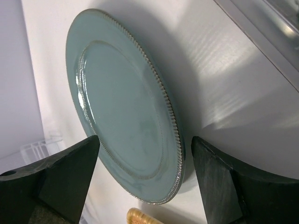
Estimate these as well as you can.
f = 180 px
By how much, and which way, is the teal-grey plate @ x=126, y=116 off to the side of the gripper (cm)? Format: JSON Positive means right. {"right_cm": -2.5}
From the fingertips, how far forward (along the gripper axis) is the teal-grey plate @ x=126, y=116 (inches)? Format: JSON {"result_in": 1.8}
